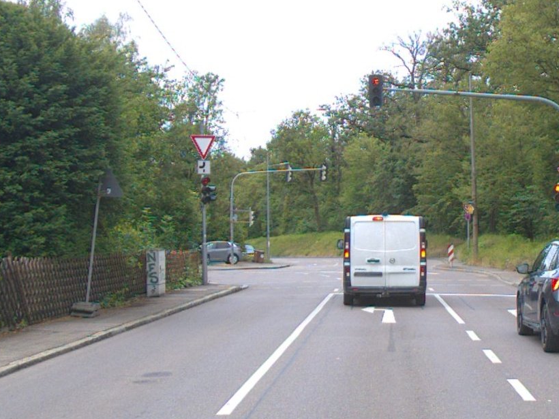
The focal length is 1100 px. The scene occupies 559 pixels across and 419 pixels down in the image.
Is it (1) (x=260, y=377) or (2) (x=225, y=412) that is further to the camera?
(1) (x=260, y=377)

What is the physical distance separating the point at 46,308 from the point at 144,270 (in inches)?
246

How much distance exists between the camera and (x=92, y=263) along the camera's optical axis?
22.4 metres

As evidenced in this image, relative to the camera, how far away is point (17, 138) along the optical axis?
65.0ft

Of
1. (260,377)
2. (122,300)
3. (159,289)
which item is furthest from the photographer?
(159,289)

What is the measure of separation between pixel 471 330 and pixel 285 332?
3.16 m

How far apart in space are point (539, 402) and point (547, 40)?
41.7 metres

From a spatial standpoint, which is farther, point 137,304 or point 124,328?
point 137,304

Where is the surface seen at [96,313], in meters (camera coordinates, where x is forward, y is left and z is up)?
(21.00, 3.39, -1.86)

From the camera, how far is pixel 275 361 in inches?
546

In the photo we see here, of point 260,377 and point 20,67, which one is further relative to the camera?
point 20,67

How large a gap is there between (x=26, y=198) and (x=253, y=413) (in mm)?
10992

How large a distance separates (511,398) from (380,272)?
13319mm

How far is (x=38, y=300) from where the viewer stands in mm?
18884

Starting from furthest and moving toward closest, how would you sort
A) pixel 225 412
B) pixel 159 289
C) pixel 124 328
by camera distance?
pixel 159 289 > pixel 124 328 > pixel 225 412

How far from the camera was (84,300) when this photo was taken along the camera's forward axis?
21.8 metres

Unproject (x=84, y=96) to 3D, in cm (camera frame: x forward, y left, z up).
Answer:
(2182, 372, 207)

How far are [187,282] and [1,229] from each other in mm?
13101

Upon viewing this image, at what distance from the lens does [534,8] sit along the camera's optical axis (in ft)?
164

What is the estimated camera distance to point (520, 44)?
4939cm

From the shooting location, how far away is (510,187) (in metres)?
61.3

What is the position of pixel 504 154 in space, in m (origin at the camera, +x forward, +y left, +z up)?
(61.98, -12.80, 3.02)

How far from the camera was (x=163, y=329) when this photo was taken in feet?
65.8
